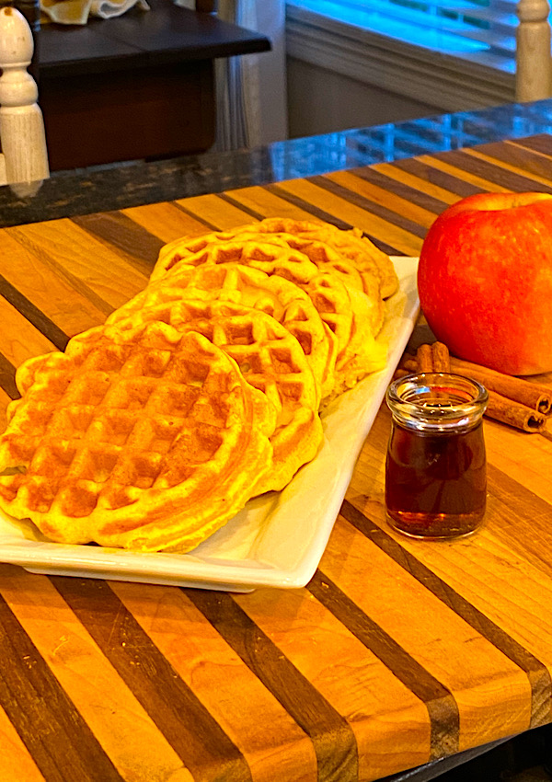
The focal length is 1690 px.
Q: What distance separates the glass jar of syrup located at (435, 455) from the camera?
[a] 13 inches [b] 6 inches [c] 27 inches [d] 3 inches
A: c
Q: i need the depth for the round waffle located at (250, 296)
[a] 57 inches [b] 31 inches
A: b
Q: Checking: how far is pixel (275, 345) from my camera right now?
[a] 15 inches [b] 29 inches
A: b
